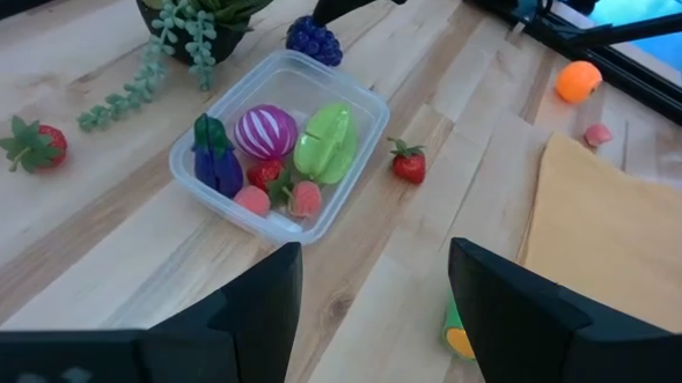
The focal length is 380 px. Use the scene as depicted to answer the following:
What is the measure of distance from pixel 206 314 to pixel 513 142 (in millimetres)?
458

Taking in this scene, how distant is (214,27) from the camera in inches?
12.73

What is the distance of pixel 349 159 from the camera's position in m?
0.32

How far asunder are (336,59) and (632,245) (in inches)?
14.79

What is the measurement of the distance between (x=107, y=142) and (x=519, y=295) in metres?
0.33

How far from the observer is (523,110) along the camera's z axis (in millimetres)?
494

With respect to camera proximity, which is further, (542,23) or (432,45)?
(542,23)

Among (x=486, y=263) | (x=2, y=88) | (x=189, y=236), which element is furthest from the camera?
(x=2, y=88)

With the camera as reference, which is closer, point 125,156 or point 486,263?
point 486,263

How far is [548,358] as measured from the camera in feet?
0.21

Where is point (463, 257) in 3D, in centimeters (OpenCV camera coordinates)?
(3.1, 1.7, 9.5)

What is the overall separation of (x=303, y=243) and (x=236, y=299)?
0.588 feet

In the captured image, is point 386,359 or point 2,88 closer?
point 386,359

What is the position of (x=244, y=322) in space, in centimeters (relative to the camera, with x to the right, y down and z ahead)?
(-1.6, 2.2, 6.2)

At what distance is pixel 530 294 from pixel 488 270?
0.54 inches

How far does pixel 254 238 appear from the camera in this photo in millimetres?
296

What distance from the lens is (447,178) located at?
15.34 inches

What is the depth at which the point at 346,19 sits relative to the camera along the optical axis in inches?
19.31

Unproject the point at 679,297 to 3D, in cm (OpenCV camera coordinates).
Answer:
(33.8, 10.7, 37.3)

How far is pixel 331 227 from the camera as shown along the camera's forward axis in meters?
0.32

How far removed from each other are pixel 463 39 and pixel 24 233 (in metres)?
0.55

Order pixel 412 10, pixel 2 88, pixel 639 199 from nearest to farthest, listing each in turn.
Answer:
pixel 2 88
pixel 639 199
pixel 412 10

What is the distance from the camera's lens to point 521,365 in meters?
0.07
